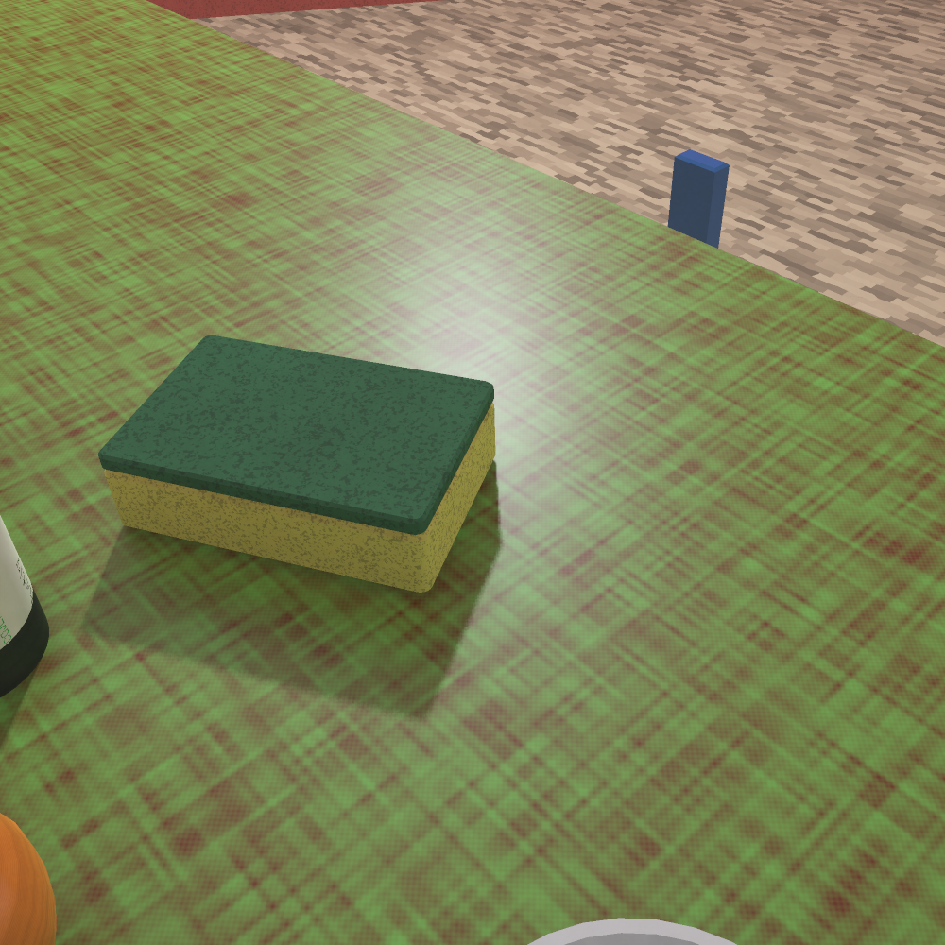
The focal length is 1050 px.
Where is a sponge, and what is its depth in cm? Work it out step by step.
Location: (306, 459)
Endpoints: (133, 414), (477, 492)
Span in pixels = √((477 - 133)² + (492 - 414)²) = 353 px
Real span ≈ 10.9 cm
Distance = focal length × real span / span in pixels = 1050 × 10.9 / 353 = 32.4 cm
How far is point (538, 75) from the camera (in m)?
2.383
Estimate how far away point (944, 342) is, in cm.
153.5
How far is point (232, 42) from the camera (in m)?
0.664
